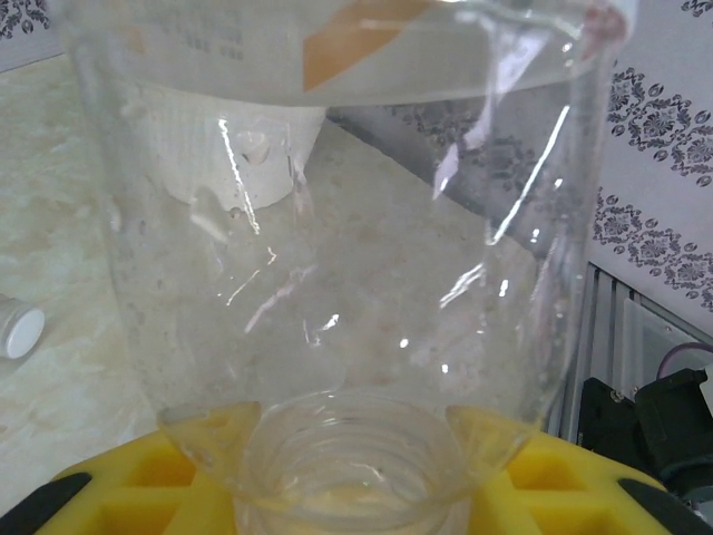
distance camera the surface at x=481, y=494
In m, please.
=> It's roughly 0.060 m from the lens.
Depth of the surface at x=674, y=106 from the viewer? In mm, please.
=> The camera is 493 mm from the surface at x=674, y=106.
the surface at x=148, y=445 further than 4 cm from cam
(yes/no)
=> yes
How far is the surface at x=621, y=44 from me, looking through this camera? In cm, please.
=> It's roughly 48.0 cm from the lens.
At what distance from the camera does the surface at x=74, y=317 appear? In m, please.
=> It's about 0.361 m away.
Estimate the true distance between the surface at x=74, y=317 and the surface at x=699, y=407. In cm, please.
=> Around 50.5 cm.
